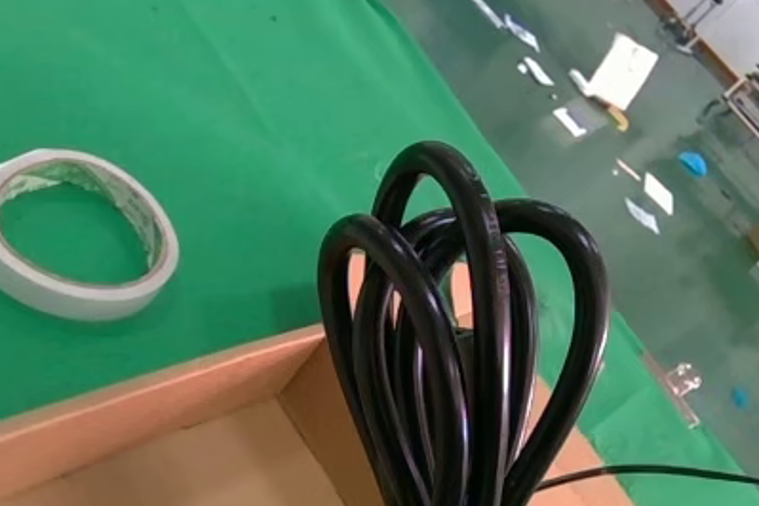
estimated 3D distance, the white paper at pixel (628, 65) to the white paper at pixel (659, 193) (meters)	0.669
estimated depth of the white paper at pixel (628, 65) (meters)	3.796
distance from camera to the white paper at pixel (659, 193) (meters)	3.824
